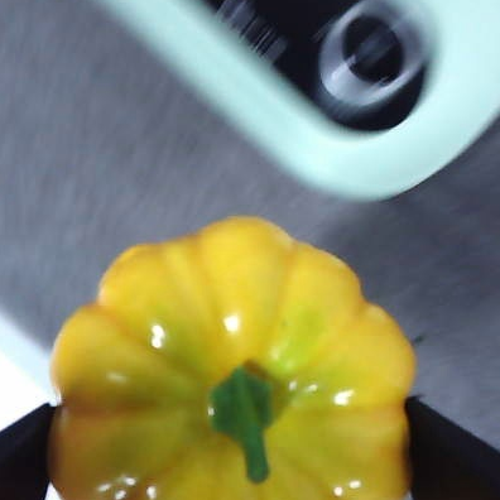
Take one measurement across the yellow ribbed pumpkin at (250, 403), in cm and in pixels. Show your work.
True size ≈ 6.3 cm
Endpoints: (62, 397), (402, 408)
Size in the image = √((402 − 62)² + (408 − 397)²) = 340 px
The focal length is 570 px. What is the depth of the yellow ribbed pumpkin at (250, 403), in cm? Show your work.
Distance from the camera = focal length × true size ÷ size in the image = 570 × 6.3 ÷ 340 = 10.6 cm
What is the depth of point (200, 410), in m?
0.100
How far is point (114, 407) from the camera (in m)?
0.100
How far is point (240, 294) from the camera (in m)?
0.103
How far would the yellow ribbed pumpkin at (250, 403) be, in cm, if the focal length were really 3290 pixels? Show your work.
Distance from the camera = focal length × true size ÷ size in the image = 3290 × 6.3 ÷ 340 = 61.0 cm
